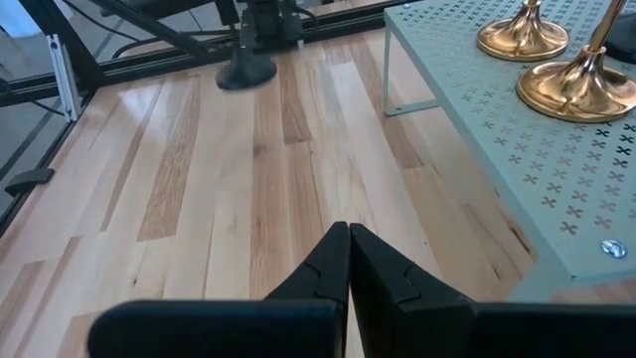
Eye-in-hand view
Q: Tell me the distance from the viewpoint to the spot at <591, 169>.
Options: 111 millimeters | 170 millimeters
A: 170 millimeters
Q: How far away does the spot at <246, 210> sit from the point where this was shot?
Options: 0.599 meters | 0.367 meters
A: 0.367 meters
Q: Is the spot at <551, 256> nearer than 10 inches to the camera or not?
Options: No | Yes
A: Yes
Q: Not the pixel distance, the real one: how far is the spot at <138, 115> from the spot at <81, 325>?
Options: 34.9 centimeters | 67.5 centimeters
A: 34.9 centimeters
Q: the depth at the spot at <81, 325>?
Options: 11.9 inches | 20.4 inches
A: 11.9 inches
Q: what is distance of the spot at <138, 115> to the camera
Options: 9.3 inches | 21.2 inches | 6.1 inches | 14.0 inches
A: 21.2 inches
